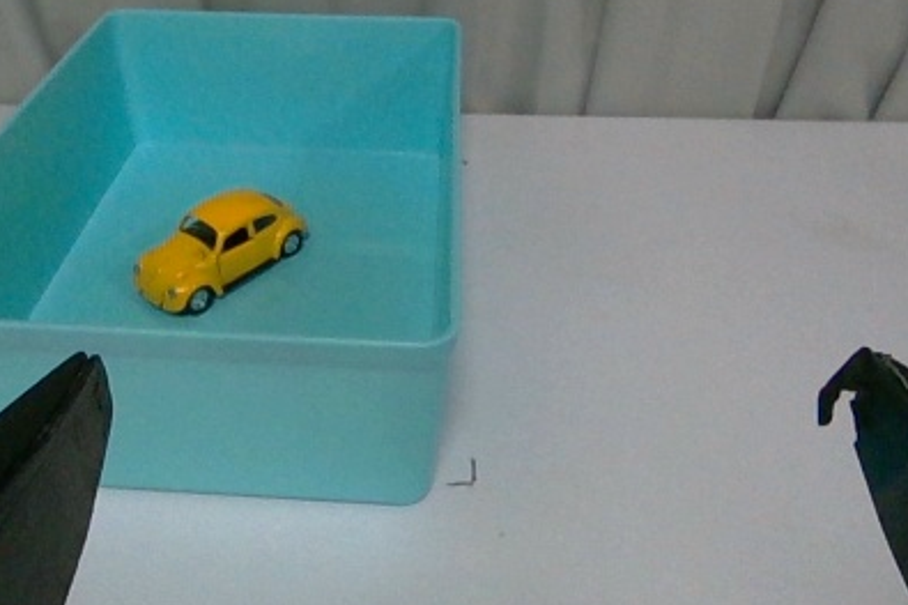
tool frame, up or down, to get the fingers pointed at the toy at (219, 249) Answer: Down.
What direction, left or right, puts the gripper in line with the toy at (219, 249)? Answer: Left.
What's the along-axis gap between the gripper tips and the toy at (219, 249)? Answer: 32.1 cm.
